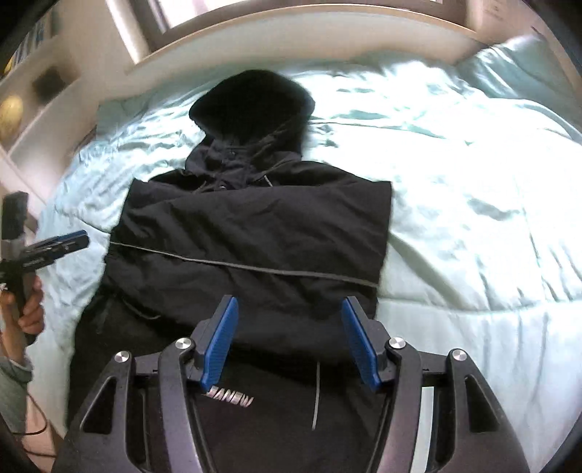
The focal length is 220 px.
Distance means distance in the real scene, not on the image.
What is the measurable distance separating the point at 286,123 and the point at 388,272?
11.21 inches

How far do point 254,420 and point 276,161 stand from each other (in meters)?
0.37

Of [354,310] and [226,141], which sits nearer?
[354,310]

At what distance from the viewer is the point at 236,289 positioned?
26.1 centimetres

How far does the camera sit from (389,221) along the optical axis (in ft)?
0.89

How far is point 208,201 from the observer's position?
0.30 metres

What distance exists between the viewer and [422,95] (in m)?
0.37

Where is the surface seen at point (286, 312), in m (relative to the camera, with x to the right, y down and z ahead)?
(-0.006, 0.079, 0.245)

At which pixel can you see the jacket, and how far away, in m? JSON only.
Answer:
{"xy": [255, 233], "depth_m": 0.278}

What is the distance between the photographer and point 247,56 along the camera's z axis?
52.9 cm

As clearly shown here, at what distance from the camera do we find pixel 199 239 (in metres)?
0.29

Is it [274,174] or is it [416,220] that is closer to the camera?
[416,220]

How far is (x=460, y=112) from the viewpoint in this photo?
13.35 inches

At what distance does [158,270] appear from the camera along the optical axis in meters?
0.28

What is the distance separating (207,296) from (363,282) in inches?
7.35

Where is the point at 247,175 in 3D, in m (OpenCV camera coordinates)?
(-0.073, -0.110, 0.356)

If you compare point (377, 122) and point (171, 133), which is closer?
point (377, 122)

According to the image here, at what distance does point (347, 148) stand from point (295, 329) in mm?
303
